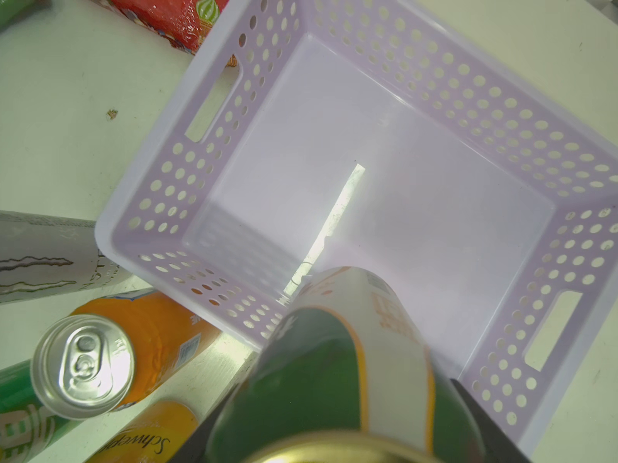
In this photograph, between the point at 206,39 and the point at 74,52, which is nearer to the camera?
the point at 206,39

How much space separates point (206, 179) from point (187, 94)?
0.074m

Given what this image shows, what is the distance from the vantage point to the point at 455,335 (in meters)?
0.254

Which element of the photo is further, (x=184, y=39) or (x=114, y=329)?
(x=184, y=39)

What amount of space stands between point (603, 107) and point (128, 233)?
0.478m

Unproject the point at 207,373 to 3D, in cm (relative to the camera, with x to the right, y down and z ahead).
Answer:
(-9.9, 13.1, 25.8)

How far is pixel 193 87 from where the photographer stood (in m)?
0.196

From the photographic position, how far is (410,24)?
191mm

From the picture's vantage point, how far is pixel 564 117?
0.178 metres

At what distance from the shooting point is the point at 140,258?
0.195 m

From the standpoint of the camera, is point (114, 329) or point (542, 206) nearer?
point (114, 329)

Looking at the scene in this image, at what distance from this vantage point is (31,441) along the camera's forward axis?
0.183 m

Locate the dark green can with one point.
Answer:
[313,361]

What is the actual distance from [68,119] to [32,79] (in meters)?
0.046

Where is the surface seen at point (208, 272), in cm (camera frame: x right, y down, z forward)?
(-8.9, 3.6, 24.0)

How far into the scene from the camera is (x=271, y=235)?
0.859ft

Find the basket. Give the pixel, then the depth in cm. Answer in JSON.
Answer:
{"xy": [460, 99], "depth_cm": 21.8}

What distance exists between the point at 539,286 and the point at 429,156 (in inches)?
6.07

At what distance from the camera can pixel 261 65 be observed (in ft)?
0.792
